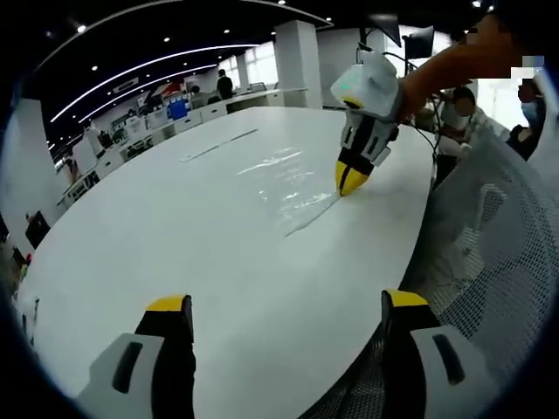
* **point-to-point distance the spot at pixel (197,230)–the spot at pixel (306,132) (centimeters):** 45.6
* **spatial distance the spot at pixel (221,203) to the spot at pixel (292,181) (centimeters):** 13.0
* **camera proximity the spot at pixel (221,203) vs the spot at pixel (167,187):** spot at pixel (221,203)
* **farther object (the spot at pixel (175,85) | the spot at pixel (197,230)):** spot at pixel (175,85)
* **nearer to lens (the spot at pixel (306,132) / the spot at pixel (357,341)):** spot at pixel (357,341)
